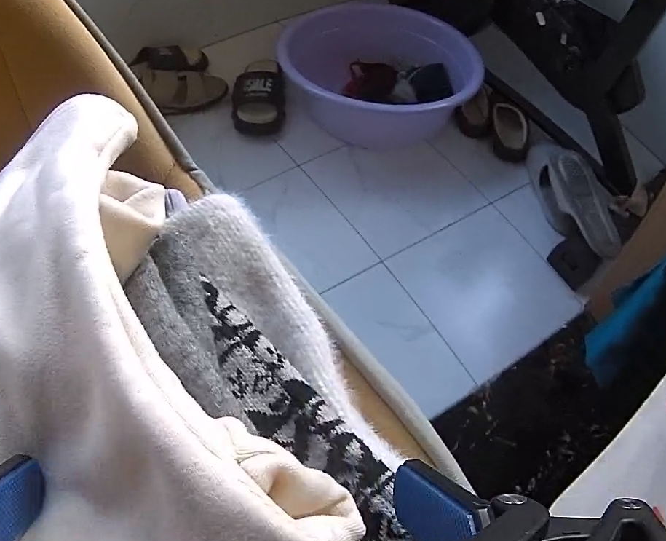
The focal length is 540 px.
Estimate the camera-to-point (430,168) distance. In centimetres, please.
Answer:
~116.0 centimeters
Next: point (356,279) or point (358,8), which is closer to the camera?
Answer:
Point (356,279)
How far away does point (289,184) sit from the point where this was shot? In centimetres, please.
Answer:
~112.1 centimeters
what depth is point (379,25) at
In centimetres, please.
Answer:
~126.5 centimeters
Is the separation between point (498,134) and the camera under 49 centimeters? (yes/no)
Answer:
No
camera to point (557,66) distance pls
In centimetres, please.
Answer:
~106.0 centimeters
